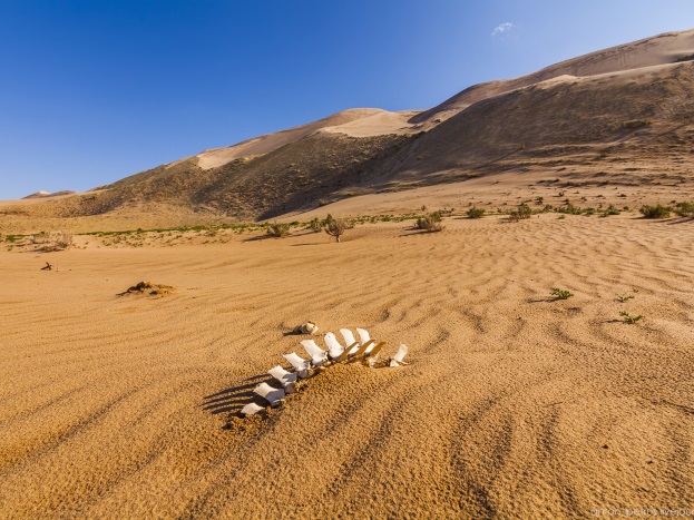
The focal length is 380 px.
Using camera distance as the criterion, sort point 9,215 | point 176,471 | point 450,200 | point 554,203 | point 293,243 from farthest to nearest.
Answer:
point 9,215, point 450,200, point 554,203, point 293,243, point 176,471

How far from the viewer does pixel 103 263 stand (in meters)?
8.49

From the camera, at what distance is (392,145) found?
143 feet

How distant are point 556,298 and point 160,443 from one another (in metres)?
3.26

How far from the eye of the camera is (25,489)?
130cm

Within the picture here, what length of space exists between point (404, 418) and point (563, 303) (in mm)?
2405

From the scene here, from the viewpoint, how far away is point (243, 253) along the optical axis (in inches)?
370

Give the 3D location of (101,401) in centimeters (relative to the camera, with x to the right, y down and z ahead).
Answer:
(-118, 68, 188)

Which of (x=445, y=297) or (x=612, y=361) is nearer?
(x=612, y=361)

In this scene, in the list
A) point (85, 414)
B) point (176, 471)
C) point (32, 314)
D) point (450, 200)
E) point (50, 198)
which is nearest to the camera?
point (176, 471)

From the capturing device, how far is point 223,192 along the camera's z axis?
146ft

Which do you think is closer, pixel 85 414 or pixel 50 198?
pixel 85 414

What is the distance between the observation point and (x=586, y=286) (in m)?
3.85

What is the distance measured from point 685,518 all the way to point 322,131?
54868 mm

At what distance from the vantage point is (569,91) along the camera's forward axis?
33194mm

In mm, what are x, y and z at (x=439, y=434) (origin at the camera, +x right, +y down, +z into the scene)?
(343, 649, 1418)

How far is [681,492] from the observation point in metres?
1.06

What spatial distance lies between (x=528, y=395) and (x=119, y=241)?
15.3 m

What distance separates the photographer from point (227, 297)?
4335 mm

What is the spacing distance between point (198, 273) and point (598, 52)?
72205 mm

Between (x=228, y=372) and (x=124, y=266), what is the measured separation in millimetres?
7141

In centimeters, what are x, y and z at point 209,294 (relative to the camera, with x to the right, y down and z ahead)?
(-162, 41, 457)

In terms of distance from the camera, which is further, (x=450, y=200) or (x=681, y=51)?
(x=681, y=51)
